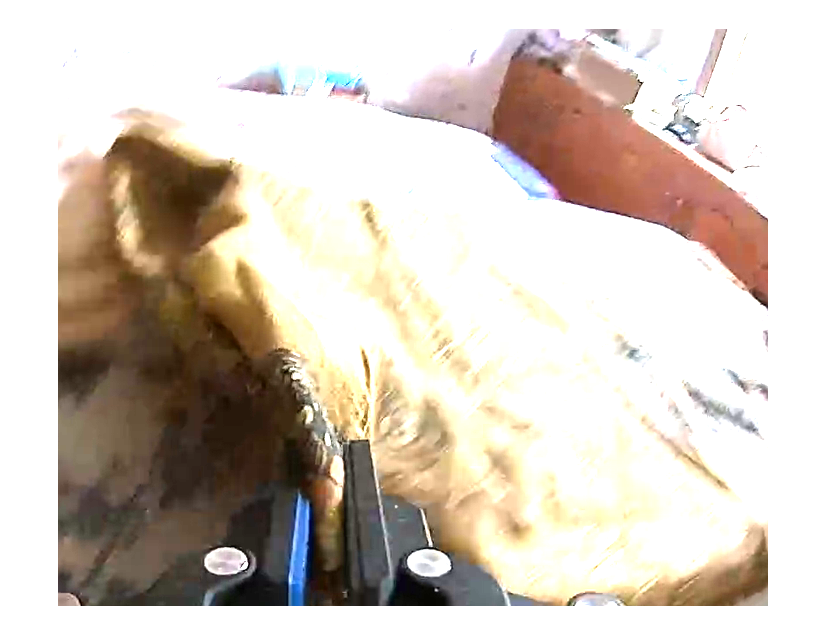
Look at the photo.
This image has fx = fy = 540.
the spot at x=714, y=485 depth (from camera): 0.232 m
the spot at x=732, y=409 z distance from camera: 0.307 m
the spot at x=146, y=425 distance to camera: 0.173 m
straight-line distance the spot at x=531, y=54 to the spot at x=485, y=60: 0.204 m
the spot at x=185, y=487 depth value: 0.158 m
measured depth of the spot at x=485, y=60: 2.141 m
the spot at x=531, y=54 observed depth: 2.087 m
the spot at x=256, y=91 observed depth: 1.872 m
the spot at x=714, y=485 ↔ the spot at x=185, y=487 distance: 0.238 m
